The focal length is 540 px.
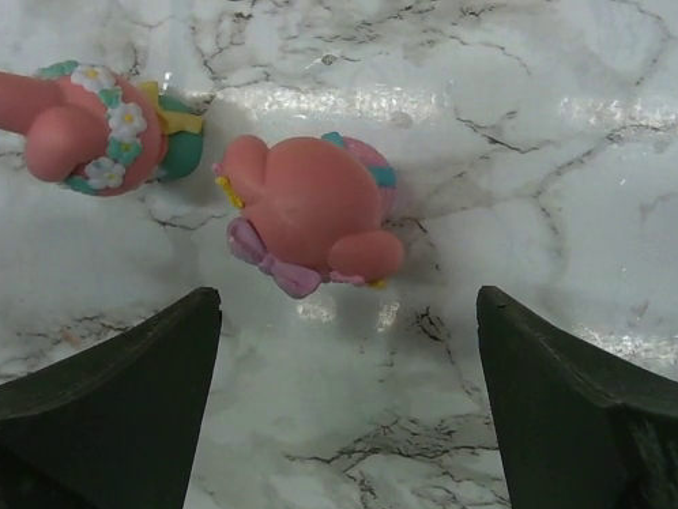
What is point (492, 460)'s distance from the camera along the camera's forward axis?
193 mm

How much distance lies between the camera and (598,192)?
17.0cm

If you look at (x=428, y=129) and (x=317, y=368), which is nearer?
(x=428, y=129)

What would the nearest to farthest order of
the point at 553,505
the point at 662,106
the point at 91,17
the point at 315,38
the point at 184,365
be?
the point at 553,505
the point at 184,365
the point at 662,106
the point at 315,38
the point at 91,17

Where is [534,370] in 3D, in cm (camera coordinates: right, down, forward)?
(3.6, 2.2, 9.8)

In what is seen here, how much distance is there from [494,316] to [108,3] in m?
0.19

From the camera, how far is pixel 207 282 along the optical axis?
215 millimetres

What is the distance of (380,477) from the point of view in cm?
20.6

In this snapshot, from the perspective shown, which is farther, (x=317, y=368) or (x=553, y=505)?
(x=317, y=368)

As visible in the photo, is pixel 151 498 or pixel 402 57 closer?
pixel 151 498

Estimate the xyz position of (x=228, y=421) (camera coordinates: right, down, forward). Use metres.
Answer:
(-0.045, 0.067, 0.222)

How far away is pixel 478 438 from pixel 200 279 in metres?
0.12

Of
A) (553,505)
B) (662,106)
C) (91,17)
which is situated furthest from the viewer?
(91,17)

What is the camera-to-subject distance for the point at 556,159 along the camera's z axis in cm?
17.2

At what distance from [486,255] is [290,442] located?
0.11 metres

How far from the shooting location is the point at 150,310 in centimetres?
22.5

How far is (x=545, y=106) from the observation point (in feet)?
0.56

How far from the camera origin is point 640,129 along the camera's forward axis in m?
0.16

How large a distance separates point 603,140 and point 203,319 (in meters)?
0.14

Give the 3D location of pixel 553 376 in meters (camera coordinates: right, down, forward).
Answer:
(0.036, 0.020, 0.088)

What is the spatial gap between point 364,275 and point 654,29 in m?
0.12

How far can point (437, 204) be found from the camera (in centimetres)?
18.5

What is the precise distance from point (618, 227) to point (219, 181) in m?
0.13
